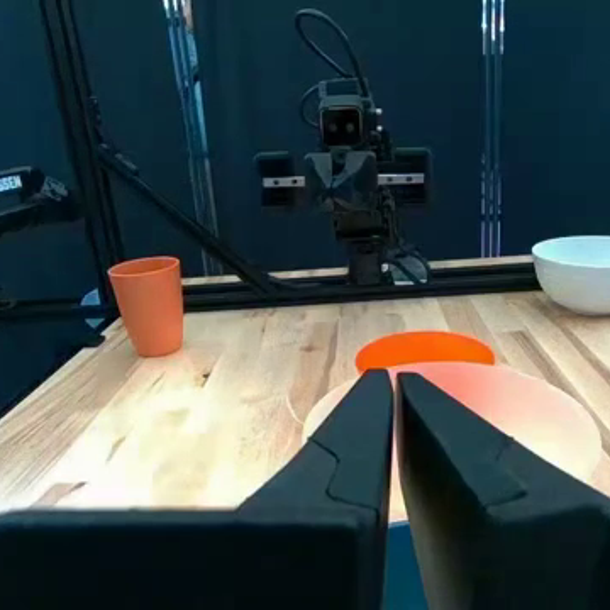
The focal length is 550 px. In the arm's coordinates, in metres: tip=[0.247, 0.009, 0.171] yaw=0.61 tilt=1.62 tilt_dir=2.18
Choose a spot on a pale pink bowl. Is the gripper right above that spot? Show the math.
Pale pink bowl: pixel (536, 414)
Spot straight below the gripper: below the picture
Error right in the picture ≈ 0.106 m
Error up in the picture ≈ 0.220 m
Picture right, in the arm's axes = (cos(yaw), sin(yaw)) = (cos(0.61), sin(0.61)) = (0.820, 0.573)
Picture up, in the arm's axes = (-sin(yaw), cos(yaw)) = (-0.573, 0.820)
Move = error right * picture right + error up * picture up = 0.106 * (0.820, 0.573) + 0.220 * (-0.573, 0.820) = (-0.039, 0.241) m
Goal = tip + move = (0.247, 0.009) + (-0.039, 0.241) = (0.208, 0.250) m
Distance to move = sqrt((-0.039)^2 + 0.241^2) = 0.244 m
Lined up (within 0.02 m)? 0.244 >= 0.02, so no
